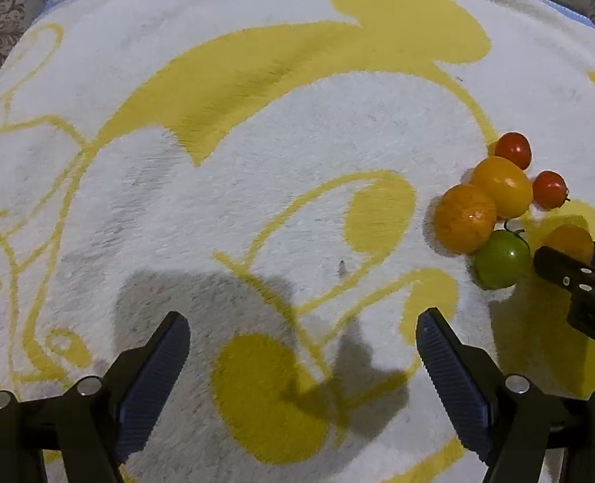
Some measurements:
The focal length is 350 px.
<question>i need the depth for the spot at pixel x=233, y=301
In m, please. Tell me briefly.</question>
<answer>0.178 m from the camera.</answer>
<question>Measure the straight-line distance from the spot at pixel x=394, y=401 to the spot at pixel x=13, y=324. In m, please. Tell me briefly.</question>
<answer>Around 0.233 m.</answer>
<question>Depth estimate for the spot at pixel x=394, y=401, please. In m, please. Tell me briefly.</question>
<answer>0.168 m.</answer>
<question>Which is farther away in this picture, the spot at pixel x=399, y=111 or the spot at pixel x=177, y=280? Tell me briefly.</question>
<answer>The spot at pixel x=399, y=111 is the farther one.</answer>
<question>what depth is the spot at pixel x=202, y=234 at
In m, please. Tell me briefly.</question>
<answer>Somewhere near 0.186 m.</answer>
